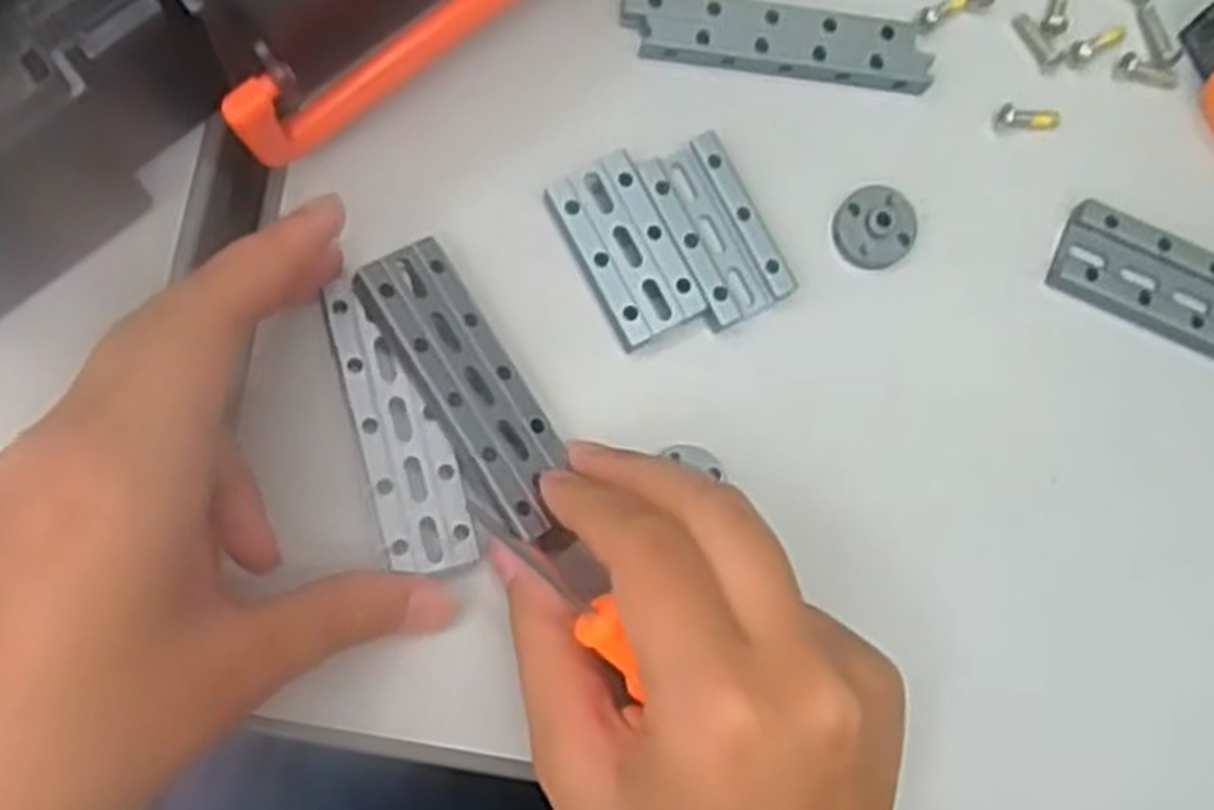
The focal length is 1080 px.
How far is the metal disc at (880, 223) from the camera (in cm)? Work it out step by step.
Opposite edges: (831, 227), (918, 227)
True size ≈ 2.4 cm
Size in the image = 918 − 831 = 87 px
Distance = focal length × true size ÷ size in the image = 1080 × 2.4 ÷ 87 = 29.8 cm
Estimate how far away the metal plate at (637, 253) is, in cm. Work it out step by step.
Opposite edges: (581, 171), (671, 334)
True size ≈ 4.9 cm
Size in the image = √((671 − 581)² + (334 − 171)²) = 186 px
Distance = focal length × true size ÷ size in the image = 1080 × 4.9 ÷ 186 = 28.5 cm
